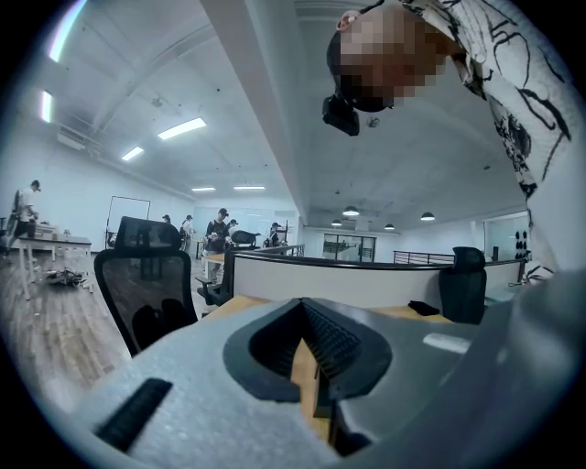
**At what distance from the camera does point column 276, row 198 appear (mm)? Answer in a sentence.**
The range from the camera to point column 276, row 198 is 5531 millimeters.

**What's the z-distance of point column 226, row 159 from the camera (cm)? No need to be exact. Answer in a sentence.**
Point column 226, row 159 lies at roughly 394 centimeters from the camera.

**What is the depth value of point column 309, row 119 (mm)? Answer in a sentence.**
The camera is separated from point column 309, row 119 by 2368 millimeters.

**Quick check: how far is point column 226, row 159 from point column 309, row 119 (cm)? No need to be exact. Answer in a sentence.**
Point column 226, row 159 and point column 309, row 119 sit about 302 centimeters from each other.

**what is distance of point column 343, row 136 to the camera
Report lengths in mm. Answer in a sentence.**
The range from the camera to point column 343, row 136 is 2728 millimeters.

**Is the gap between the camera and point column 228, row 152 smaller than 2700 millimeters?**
no

